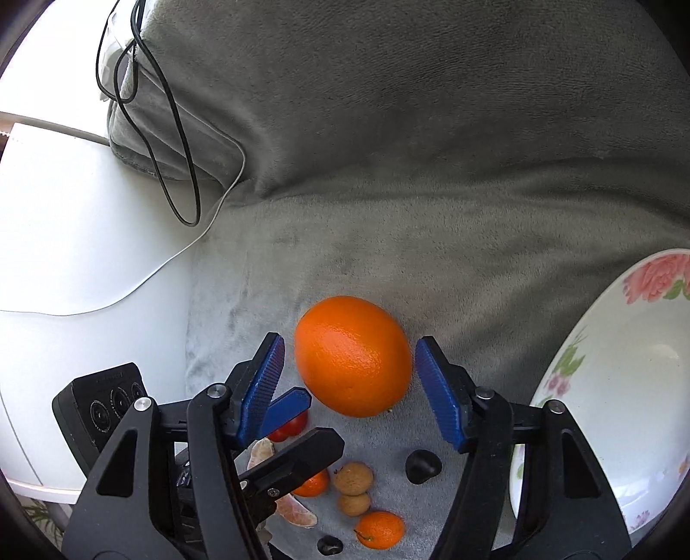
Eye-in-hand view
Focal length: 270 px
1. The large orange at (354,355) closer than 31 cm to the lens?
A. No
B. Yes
B
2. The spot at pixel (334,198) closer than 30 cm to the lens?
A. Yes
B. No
A
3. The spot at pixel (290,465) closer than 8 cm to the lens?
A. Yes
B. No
B
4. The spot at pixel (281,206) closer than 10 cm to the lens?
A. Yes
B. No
B
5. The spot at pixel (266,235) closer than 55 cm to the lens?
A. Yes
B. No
A
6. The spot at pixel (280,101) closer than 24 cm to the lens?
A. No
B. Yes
B
